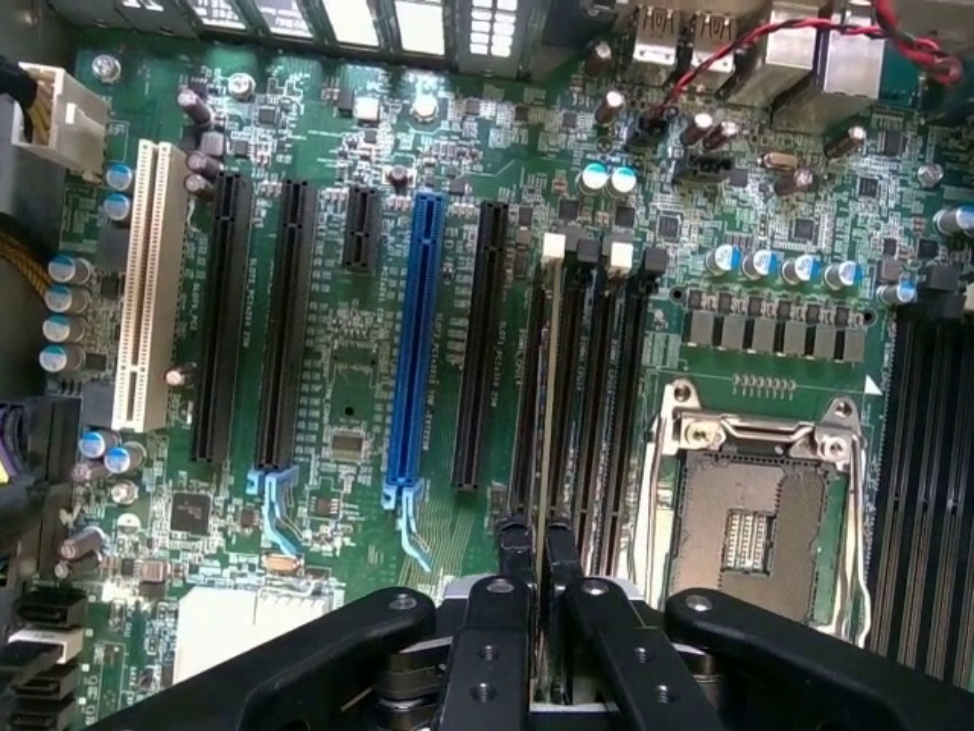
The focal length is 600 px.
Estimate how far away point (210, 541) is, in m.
0.19
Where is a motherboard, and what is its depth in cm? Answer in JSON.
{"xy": [401, 308], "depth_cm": 19.4}
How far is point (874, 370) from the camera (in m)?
0.20
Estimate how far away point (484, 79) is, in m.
0.19
